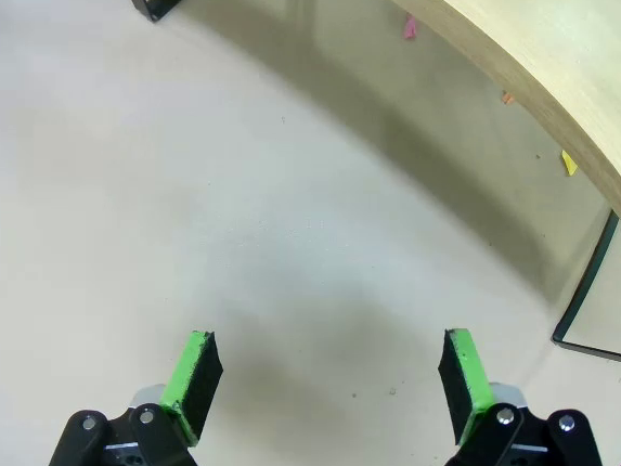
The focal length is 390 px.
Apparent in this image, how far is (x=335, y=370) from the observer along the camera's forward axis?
24.0 cm

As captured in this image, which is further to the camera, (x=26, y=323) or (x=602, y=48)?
(x=26, y=323)

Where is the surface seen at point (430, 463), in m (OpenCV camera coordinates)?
(0.087, 0.166, 0.239)

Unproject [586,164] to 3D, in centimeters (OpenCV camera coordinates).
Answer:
(8.9, -2.3, 10.3)

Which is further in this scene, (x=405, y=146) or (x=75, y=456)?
(x=405, y=146)

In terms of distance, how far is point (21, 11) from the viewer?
0.24 metres

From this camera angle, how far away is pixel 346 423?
0.779 ft

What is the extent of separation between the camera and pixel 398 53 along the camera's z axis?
259mm

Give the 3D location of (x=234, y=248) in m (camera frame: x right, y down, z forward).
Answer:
(-0.047, 0.010, 0.241)

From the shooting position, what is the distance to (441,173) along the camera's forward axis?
25.4 cm

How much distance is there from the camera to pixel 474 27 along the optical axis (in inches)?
3.64

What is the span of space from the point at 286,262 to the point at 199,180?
0.08 metres

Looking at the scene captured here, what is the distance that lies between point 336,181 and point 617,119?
0.577 feet

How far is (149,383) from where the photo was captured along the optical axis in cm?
23.0

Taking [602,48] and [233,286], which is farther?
[233,286]

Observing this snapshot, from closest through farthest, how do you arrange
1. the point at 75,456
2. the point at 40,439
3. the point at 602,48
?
the point at 75,456 → the point at 602,48 → the point at 40,439

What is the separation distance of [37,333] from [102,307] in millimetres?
61

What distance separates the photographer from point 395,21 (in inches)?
10.32

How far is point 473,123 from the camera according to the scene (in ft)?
0.85

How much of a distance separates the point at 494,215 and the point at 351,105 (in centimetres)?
12.6

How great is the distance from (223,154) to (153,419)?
0.19 meters

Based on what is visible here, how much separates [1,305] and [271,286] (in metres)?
0.21

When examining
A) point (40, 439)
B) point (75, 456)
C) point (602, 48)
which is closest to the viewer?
point (75, 456)
